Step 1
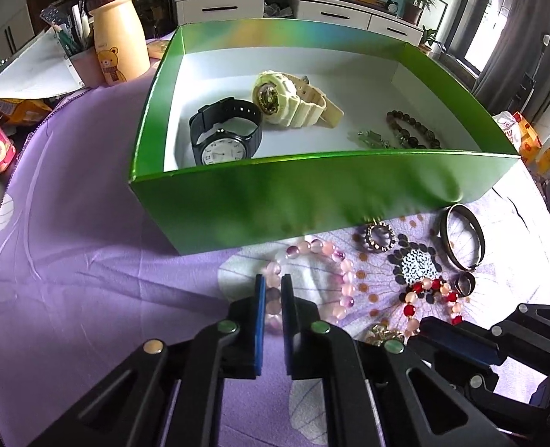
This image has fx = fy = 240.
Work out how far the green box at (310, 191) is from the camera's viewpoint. It's 10.1 centimeters away.
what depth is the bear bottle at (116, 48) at Looks like 18.2 centimeters.
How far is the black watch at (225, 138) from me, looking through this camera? Maybe 14.0 centimeters.
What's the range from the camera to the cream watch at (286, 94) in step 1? Its depth is about 16.0 centimeters.
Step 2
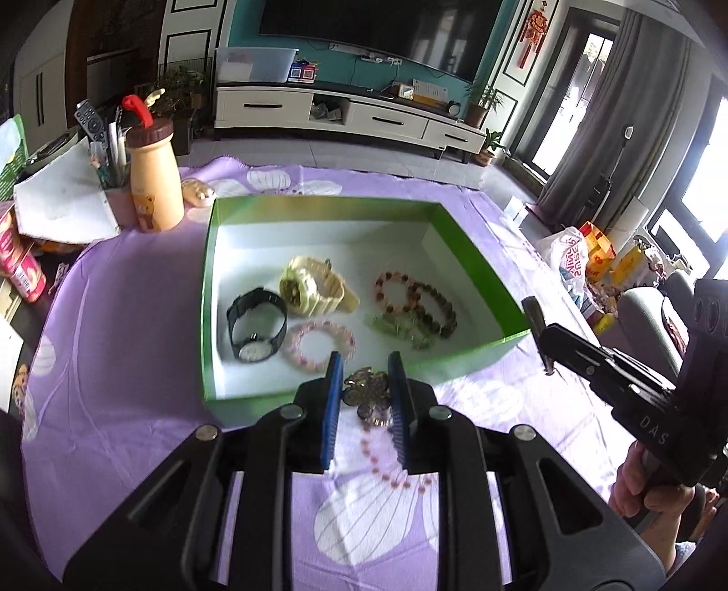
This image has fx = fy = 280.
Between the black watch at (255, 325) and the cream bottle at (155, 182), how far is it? Best guess: 21.5 centimeters.
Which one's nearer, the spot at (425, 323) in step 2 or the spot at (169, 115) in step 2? Closer: the spot at (425, 323) in step 2
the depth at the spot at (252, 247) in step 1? 14.0 centimeters from the camera.
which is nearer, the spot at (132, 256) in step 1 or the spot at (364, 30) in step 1 Looks like the spot at (132, 256) in step 1.
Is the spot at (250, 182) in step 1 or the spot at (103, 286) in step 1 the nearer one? The nearer one is the spot at (250, 182) in step 1.
